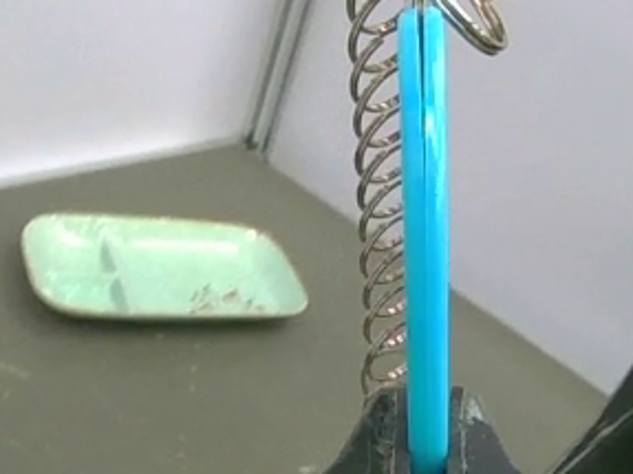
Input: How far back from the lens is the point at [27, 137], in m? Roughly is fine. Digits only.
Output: 0.84
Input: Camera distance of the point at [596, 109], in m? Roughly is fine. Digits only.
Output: 0.81
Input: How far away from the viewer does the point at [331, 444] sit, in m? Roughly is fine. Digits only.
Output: 0.63
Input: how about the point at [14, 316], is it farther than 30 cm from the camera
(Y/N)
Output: Y
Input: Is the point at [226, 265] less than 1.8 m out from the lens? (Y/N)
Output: Y
